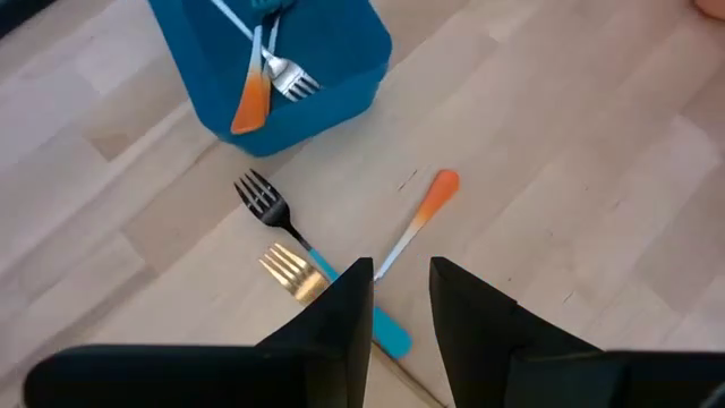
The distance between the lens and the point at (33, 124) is 28 cm.
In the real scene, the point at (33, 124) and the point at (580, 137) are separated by 43 cm, point to point.
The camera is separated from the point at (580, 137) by 29 cm.
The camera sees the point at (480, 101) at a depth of 29 cm.
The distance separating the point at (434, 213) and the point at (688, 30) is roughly 28 cm.
